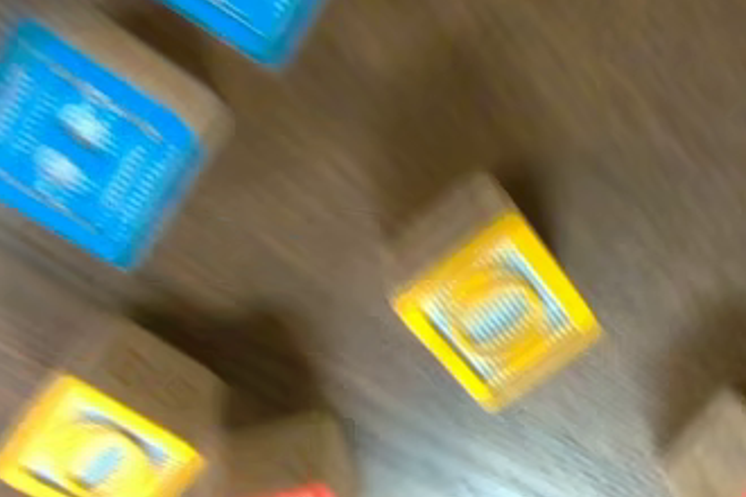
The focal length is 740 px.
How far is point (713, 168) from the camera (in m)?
0.169
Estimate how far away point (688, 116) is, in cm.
16.3
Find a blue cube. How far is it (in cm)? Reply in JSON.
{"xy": [93, 132], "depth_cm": 12.1}
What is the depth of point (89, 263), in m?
0.161
